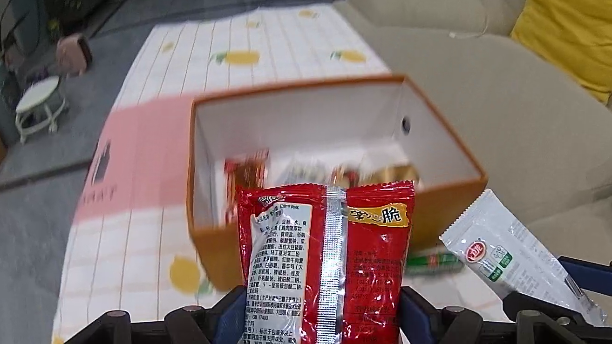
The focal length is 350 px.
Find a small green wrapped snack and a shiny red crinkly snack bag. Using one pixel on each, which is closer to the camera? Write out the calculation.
Small green wrapped snack: pixel (432, 264), depth ≈ 36.1 cm
Shiny red crinkly snack bag: pixel (325, 287), depth ≈ 12.8 cm
Compare the depths: 12.8 < 36.1
Closer: shiny red crinkly snack bag
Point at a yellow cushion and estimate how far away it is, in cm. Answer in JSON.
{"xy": [581, 26], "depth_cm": 66.1}
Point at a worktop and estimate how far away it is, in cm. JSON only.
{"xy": [279, 54], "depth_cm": 69.8}
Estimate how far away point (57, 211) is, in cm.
88.2
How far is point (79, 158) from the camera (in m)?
1.043
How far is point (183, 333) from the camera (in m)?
0.081
